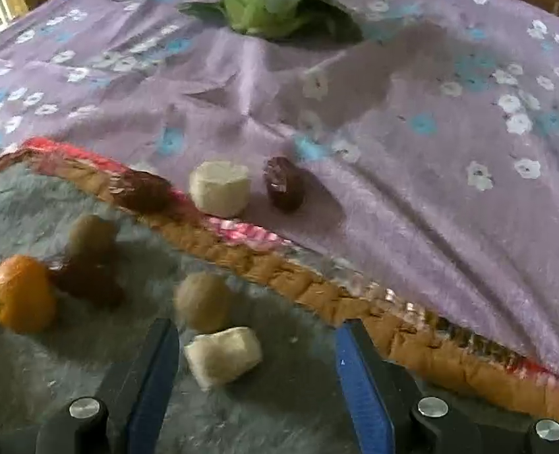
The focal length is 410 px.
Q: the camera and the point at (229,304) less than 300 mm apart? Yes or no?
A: yes
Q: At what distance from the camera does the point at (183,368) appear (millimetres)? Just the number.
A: 142
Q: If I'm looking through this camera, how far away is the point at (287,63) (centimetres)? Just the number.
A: 25.1
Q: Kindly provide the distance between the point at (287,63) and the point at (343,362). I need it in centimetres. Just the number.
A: 20.3
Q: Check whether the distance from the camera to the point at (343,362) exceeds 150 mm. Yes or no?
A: no
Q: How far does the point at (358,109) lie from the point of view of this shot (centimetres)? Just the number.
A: 24.2
